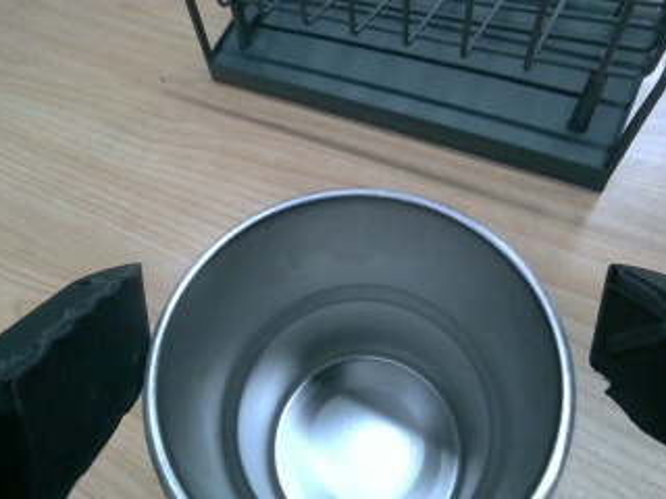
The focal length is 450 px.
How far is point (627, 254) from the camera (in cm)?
18.3
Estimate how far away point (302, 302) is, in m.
0.12
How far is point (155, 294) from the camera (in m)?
0.20
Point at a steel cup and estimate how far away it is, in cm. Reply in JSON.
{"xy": [361, 354], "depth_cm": 13.7}
